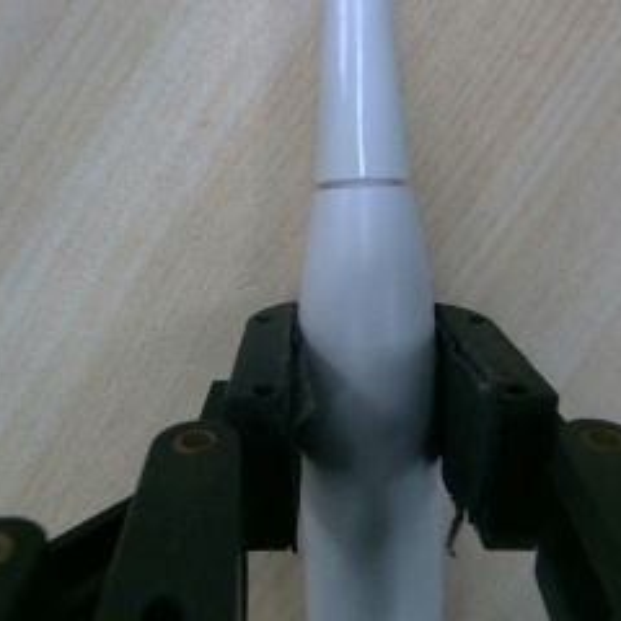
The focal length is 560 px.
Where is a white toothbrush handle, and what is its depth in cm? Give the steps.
Pixel: (366, 322)
Endpoints: (298, 311), (433, 309)
Apparent size = sqrt((433 - 298)^2 + (311 - 309)^2) = 135 px
True size ≈ 2.0 cm
Depth = focal length * true size / apparent size = 560 * 2.0 / 135 = 8.3 cm
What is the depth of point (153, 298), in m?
0.11
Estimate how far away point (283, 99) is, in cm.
10.4
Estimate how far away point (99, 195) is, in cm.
10.5
